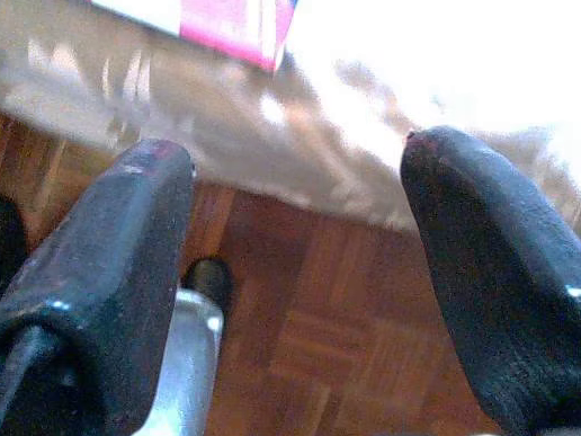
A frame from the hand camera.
Which is nearest the camera out of the point at (436, 162) and the point at (311, 179)? Use a full sentence.
Between the point at (436, 162) and the point at (311, 179), the one closer to the camera is the point at (436, 162).
whether the point at (144, 18) is farther from the viewer than the point at (225, 210)
Yes or no?
no
Between the point at (144, 18) and the point at (166, 266), how far is it (m)? Use a full sentence.
The real-world distance between the point at (166, 266) and the point at (144, 18) is approximately 0.198 m.
Camera-to-point at (166, 266) range (m)? Use a full sentence.
The point at (166, 266) appears at a camera distance of 0.077 m.
Does the point at (347, 393) or the point at (152, 345) sit farther from the camera? Use a full sentence.
Between the point at (347, 393) and the point at (152, 345), the object deeper in the scene is the point at (347, 393).
